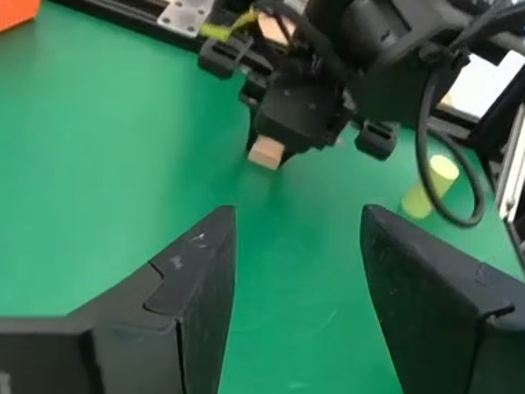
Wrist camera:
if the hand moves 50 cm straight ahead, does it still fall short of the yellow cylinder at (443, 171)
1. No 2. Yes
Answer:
1
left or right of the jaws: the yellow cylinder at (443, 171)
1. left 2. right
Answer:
2
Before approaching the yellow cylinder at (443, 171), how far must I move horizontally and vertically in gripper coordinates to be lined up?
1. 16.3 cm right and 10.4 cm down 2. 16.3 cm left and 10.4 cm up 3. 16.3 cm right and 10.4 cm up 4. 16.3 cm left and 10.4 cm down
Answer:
1
